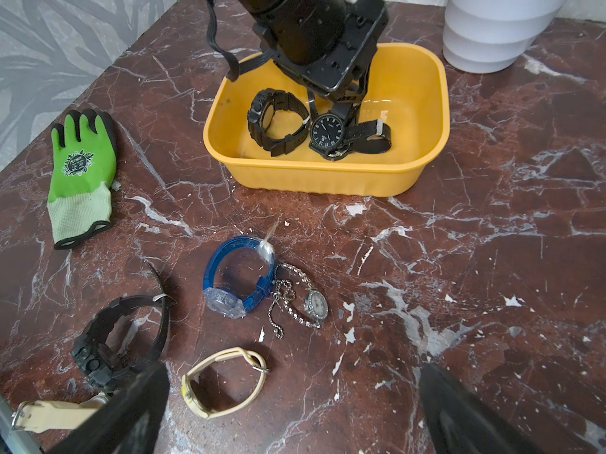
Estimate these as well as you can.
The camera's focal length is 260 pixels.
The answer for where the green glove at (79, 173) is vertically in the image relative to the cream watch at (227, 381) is up.
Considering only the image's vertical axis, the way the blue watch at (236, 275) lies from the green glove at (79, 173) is down.
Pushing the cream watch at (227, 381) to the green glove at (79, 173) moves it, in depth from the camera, farther
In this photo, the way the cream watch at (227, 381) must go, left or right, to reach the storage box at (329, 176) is right.
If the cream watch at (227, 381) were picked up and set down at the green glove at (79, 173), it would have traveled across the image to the left.
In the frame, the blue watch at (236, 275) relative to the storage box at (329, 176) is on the left.
